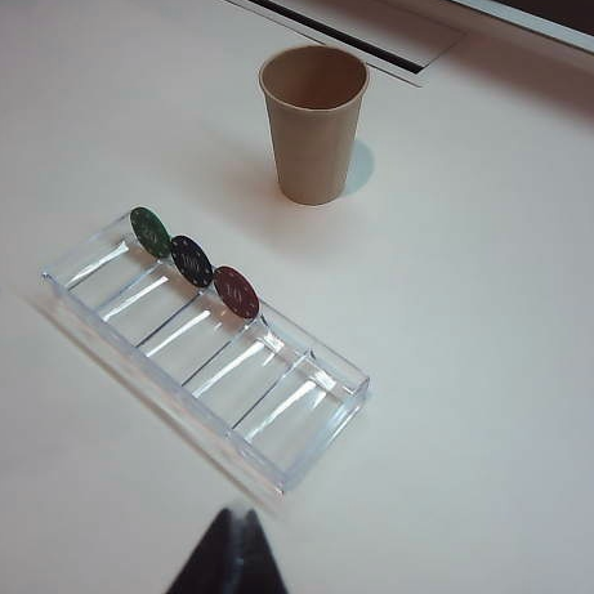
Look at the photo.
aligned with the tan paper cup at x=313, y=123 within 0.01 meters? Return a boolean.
False
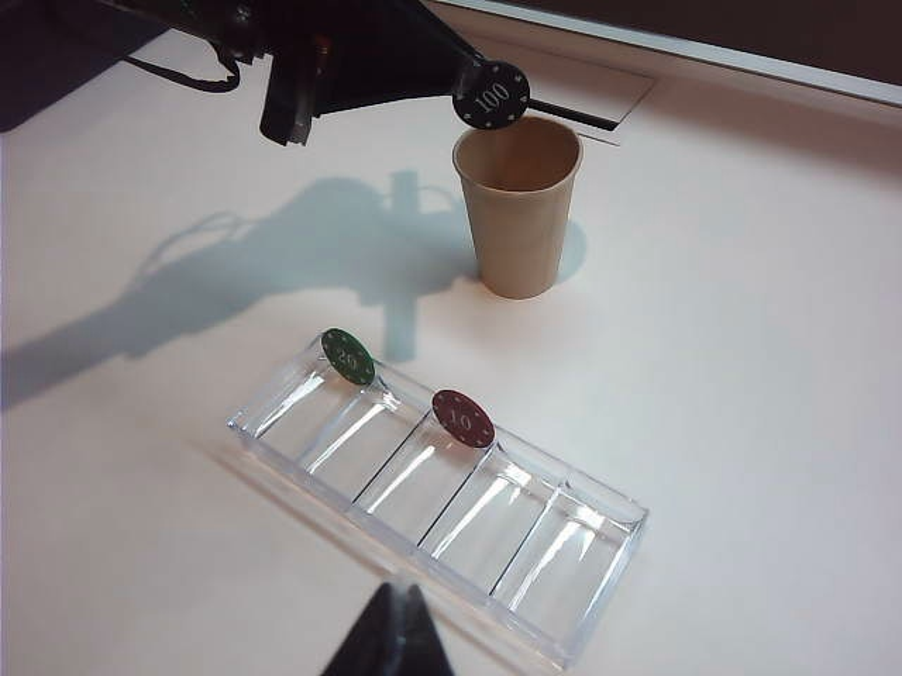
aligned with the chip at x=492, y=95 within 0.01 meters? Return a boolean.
False
